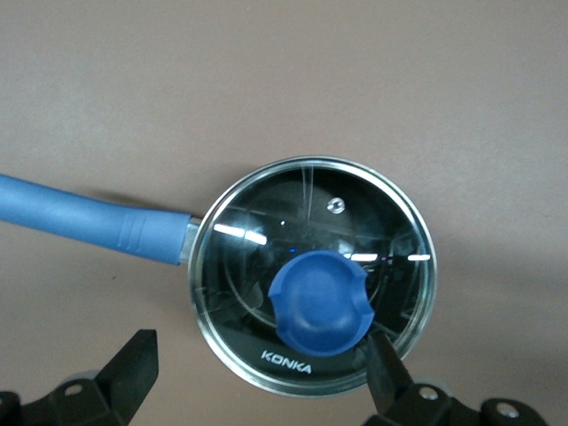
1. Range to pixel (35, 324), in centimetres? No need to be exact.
33 cm
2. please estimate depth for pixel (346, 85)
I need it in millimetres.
321 mm
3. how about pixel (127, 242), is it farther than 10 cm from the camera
yes
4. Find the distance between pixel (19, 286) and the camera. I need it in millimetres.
330 mm
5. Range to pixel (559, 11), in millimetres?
319 mm
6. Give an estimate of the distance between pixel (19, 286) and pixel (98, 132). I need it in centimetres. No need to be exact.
16 cm
